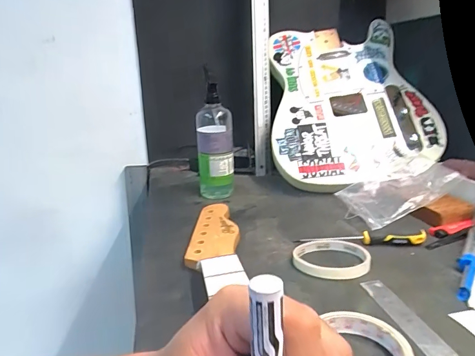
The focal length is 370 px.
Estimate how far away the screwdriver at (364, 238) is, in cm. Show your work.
Edge pixels: (294, 241), (426, 239)
Real span across the line of sight ≈ 18.2 cm
Span in pixels = sqrt((426 - 294)^2 + (241 - 239)^2) = 132 px
Distance = focal length * real span / span in pixels = 370 * 18.2 / 132 = 51.0 cm
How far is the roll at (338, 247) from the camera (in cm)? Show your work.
Edge pixels: (291, 255), (370, 263)
Real span across the line of sight ≈ 10.1 cm
Span in pixels = sqrt((370 - 291)^2 + (263 - 255)^2) = 79 px
Distance = focal length * real span / span in pixels = 370 * 10.1 / 79 = 47.3 cm
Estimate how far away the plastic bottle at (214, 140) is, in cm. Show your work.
Edge pixels: (205, 65), (211, 199)
Real span across the line of sight ≈ 24.9 cm
Span in pixels = sqrt((211 - 205)^2 + (199 - 65)^2) = 134 px
Distance = focal length * real span / span in pixels = 370 * 24.9 / 134 = 68.8 cm
